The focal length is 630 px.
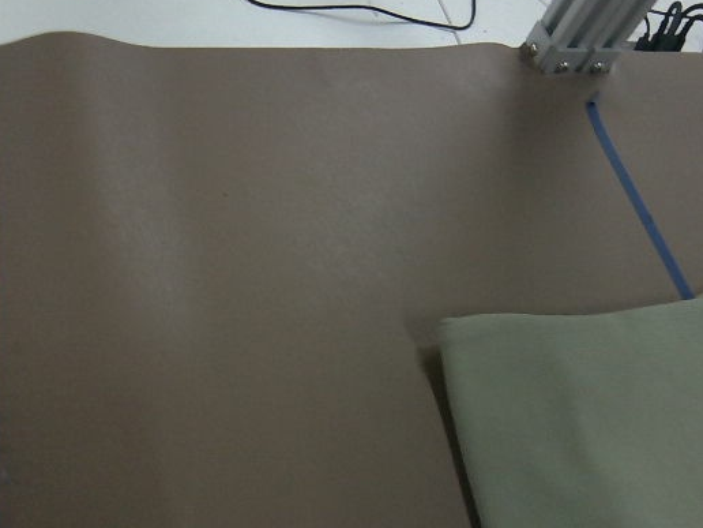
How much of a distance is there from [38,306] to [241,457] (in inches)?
4.65

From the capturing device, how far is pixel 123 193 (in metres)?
0.339

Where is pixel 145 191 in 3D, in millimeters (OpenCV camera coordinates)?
(-110, -38, 342)

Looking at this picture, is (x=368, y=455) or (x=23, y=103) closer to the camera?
(x=368, y=455)

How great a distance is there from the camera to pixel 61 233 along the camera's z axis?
0.318m

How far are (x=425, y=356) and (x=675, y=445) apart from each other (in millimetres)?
145

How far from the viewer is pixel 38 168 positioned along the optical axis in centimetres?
33.4

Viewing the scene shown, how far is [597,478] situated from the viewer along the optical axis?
0.316 m

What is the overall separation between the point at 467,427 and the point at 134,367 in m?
0.164

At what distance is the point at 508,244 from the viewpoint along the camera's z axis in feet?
1.261

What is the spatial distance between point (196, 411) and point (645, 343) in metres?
0.259

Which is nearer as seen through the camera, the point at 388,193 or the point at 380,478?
the point at 380,478

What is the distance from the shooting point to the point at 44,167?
33.5 cm

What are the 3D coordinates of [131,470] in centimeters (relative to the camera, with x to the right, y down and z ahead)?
(-9.4, 8.8, 26.8)

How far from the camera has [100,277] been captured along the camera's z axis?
31.1cm

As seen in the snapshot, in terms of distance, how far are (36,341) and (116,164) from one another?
0.108 metres

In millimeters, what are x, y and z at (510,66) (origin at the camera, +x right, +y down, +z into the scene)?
(118, -146, 475)

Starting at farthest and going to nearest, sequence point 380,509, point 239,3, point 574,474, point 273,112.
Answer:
point 239,3 → point 273,112 → point 574,474 → point 380,509

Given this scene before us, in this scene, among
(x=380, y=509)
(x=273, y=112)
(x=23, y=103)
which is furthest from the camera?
(x=273, y=112)

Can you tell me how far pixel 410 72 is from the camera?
1.459ft

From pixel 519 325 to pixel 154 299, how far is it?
0.647 feet

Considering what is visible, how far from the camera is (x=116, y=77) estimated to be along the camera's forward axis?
1.242ft

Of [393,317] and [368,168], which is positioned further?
[368,168]
